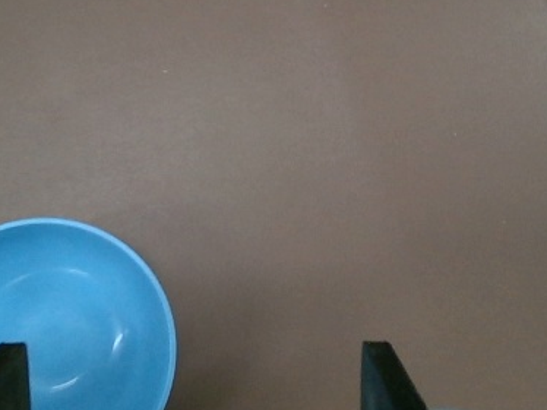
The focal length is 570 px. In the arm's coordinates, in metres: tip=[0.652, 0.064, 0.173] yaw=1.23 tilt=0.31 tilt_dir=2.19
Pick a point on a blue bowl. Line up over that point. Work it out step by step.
Blue bowl: pixel (54, 286)
Spot straight below the gripper: (168, 305)
Gap right in the image ≈ -0.059 m
Gap up in the image ≈ 0.009 m
Image right, in the arm's axes = (cos(yaw), sin(yaw)) = (cos(1.23), sin(1.23)) = (0.334, 0.942)
Image up, in the arm's axes = (-sin(yaw), cos(yaw)) = (-0.942, 0.334)
Move = gap right × image right + gap up × image up = -0.059 × (0.334, 0.942) + 0.009 × (-0.942, 0.334) = (-0.028, -0.053) m
New position = tip + move = (0.652, 0.064) + (-0.028, -0.053) = (0.624, 0.011) m
Distance to move = √((-0.028)² + (-0.053)²) = 0.060 m
Lined up before the move (within 0.02 m)? 0.060 ≥ 0.02, so no
